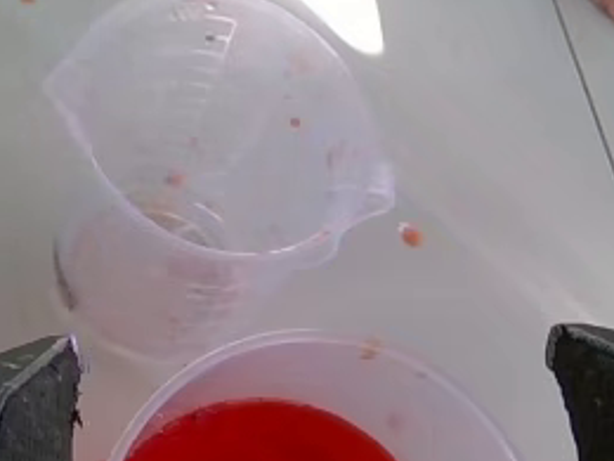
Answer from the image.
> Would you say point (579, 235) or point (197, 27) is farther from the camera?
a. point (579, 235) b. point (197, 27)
a
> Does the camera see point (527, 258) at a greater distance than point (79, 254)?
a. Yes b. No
a
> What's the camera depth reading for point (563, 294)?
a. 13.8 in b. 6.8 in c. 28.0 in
a
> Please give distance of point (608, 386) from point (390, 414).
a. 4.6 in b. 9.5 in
a
